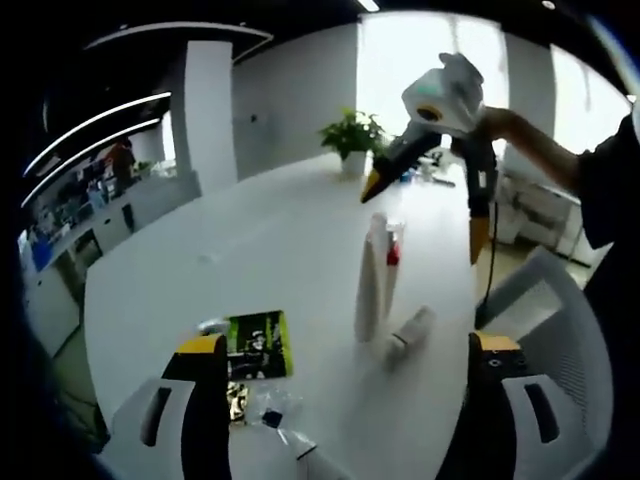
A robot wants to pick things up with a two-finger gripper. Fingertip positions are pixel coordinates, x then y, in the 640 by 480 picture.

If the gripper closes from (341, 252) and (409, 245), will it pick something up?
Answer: Yes

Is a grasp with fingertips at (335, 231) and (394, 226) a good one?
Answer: No

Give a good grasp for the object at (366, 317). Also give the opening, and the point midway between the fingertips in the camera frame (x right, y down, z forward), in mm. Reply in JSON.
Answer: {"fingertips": [[346, 244], [410, 243]], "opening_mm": 66, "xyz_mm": [38, -2, 209]}

